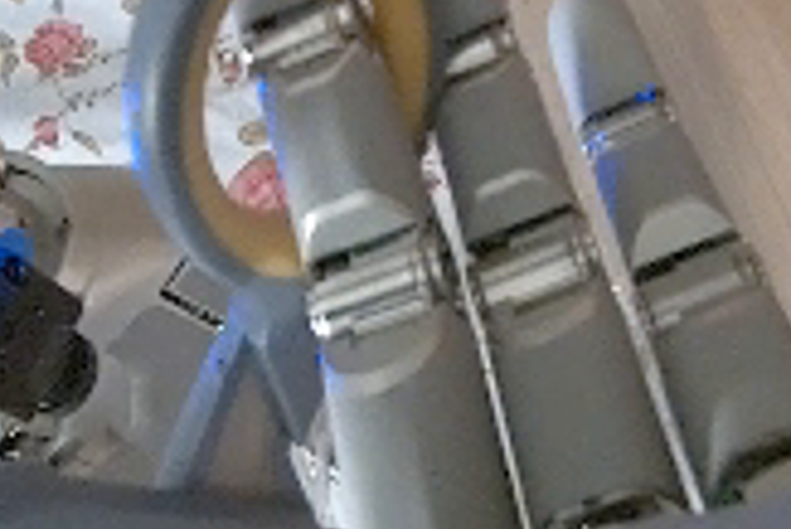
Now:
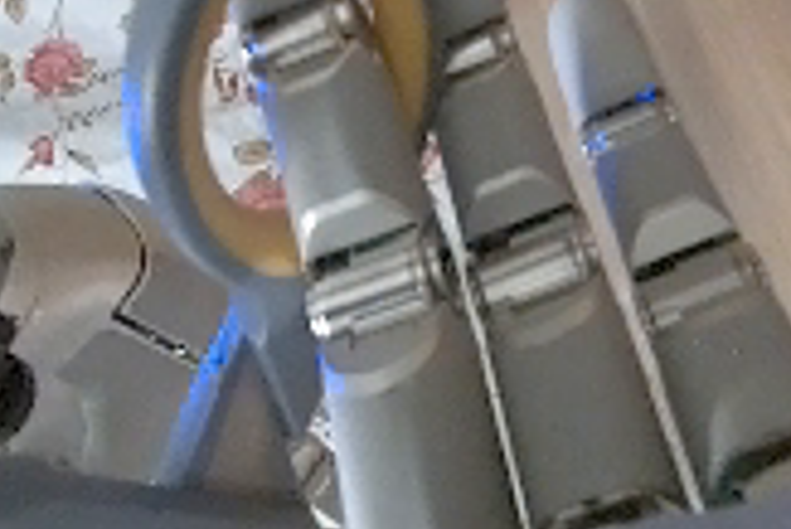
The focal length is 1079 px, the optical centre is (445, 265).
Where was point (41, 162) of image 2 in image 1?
[45, 142]
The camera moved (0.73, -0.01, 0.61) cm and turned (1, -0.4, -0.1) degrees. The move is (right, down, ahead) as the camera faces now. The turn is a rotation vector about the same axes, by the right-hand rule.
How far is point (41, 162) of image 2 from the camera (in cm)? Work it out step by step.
Match in image 1: (45, 142)
Lens distortion: small, but non-square pixels can throw off triangulation
Depth by eye ≈ 82.6 cm
